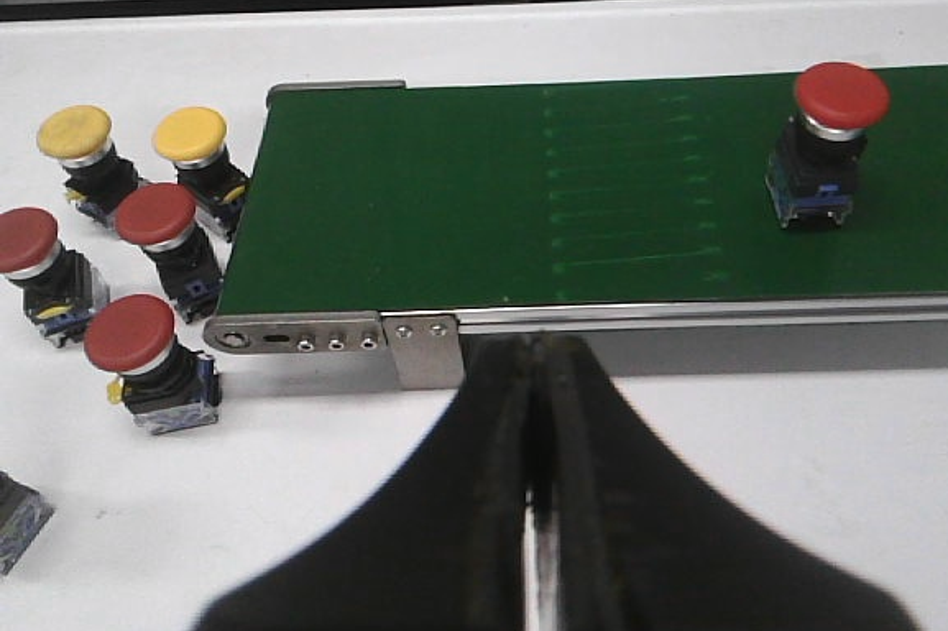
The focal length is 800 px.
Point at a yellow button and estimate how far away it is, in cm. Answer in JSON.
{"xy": [74, 132], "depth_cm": 43.5}
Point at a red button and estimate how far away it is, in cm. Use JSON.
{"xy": [838, 94], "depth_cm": 34.5}
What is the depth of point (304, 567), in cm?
6.2
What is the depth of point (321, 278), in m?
0.38
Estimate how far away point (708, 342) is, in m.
0.43
